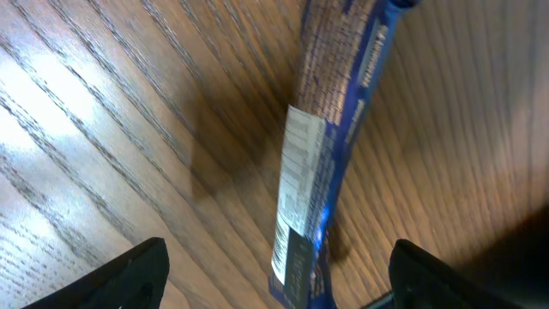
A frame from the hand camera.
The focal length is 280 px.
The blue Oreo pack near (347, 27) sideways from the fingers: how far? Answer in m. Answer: Best guess: 0.020 m to the right.
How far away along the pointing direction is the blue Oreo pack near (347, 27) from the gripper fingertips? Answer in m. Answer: 0.010 m forward.
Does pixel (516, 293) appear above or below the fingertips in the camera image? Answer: Pixel (516, 293) appears below the fingertips in the camera image.
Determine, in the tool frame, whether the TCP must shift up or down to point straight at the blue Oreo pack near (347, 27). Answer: Move up.
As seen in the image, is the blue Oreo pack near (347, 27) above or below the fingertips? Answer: In the image, the blue Oreo pack near (347, 27) is above the fingertips.
